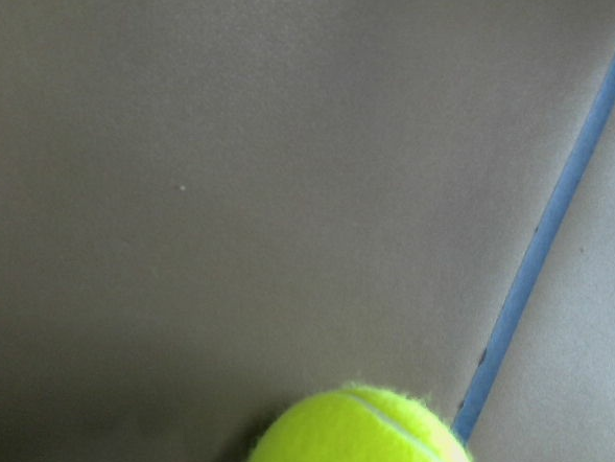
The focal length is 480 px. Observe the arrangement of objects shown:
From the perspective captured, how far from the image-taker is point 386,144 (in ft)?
0.563

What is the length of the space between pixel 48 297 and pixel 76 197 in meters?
0.030

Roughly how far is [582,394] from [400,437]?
0.131m

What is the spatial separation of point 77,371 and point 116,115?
76 millimetres

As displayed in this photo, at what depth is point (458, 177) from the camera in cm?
18.3

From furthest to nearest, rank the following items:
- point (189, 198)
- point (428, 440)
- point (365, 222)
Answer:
point (365, 222) → point (189, 198) → point (428, 440)

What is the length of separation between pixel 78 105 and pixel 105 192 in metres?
0.026

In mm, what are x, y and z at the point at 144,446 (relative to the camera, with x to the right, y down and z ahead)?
(-50, 66, 148)

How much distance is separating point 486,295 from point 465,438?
0.185 feet

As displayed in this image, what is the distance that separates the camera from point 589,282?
0.208 m

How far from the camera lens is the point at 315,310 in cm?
16.5

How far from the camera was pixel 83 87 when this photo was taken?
0.138 m

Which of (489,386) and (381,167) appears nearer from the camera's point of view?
(381,167)

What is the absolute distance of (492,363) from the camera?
0.192 metres

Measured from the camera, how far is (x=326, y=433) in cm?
12.5

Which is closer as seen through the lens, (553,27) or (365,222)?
(365,222)

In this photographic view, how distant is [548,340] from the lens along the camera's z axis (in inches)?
7.93

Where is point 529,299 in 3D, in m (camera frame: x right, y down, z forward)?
(0.091, 0.028, 0.197)

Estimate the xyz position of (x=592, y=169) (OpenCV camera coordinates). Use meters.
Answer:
(0.122, -0.026, 0.206)

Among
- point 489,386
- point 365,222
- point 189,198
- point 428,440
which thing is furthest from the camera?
point 489,386

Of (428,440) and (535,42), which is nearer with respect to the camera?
(428,440)

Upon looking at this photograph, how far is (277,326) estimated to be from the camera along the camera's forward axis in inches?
6.34
